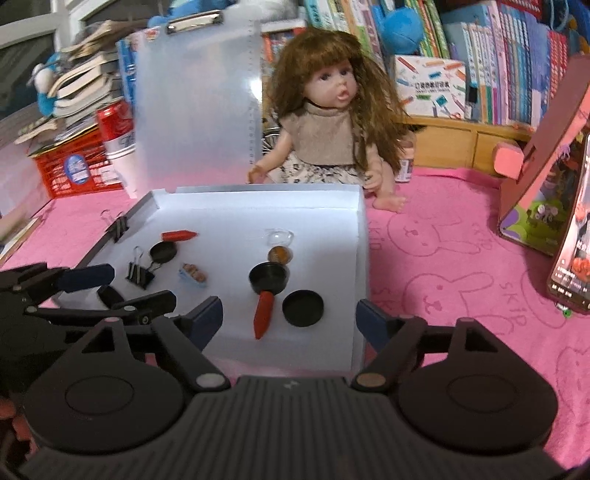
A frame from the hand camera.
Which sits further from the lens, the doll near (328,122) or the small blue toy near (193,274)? the doll
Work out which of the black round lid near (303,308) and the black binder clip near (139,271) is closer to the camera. the black round lid
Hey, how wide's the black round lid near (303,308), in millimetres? approx. 34 mm
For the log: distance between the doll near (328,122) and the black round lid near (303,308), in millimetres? approx. 234 mm
